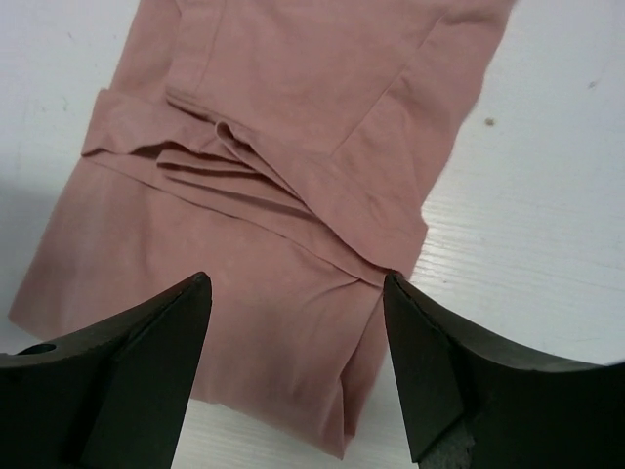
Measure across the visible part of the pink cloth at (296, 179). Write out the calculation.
Actual span ≈ 25.1 cm
Edges: (96, 104), (425, 228)
Apparent span = √((425 - 96)² + (228 - 104)²) = 352 px
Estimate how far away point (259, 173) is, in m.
0.25
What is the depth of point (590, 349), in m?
0.24
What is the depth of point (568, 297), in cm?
24.4
